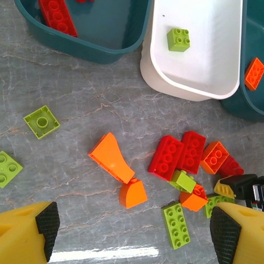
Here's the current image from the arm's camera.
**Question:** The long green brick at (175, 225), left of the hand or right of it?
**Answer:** Right

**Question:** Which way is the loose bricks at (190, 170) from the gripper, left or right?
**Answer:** Right

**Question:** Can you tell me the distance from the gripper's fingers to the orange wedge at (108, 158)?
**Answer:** 19.4 centimetres

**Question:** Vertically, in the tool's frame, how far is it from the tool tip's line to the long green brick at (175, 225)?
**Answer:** Down: 19.9 centimetres

